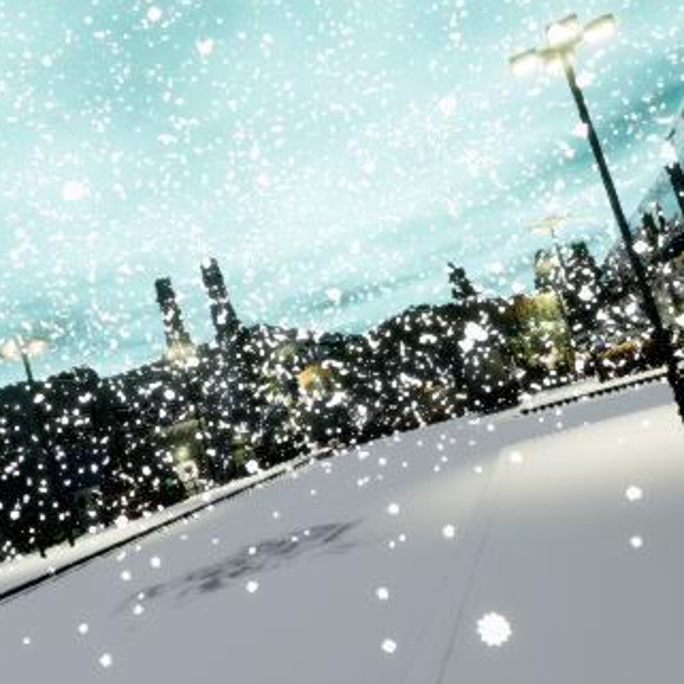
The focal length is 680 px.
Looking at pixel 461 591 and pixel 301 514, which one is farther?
pixel 301 514

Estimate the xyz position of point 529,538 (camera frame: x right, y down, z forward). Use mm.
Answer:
(2605, 2825, 10044)

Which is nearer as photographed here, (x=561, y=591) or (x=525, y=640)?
(x=525, y=640)

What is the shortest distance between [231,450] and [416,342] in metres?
22.0

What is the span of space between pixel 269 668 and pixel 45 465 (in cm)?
3749

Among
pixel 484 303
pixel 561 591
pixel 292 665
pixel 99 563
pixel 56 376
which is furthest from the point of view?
pixel 484 303

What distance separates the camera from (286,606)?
10760 mm

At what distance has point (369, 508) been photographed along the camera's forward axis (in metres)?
19.0

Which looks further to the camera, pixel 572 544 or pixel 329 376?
pixel 329 376

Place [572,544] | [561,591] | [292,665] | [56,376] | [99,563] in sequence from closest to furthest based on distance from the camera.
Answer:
[561,591] → [292,665] → [572,544] → [99,563] → [56,376]

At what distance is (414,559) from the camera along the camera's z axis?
11713mm

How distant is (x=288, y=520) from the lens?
20.9m

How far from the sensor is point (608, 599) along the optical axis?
6.88m

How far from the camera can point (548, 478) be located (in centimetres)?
1461

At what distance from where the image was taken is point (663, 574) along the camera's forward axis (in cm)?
722

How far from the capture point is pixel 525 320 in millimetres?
60767

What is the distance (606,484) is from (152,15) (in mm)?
10279

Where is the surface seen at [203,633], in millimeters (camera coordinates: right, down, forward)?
(-2221, 4607, 10354)

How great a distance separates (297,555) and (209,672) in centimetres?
650

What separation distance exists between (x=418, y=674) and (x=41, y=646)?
31.4 ft

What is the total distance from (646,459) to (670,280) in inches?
1658

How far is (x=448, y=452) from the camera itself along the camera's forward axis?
28.5m

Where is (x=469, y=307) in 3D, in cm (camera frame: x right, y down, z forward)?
(1077, -286, 6203)
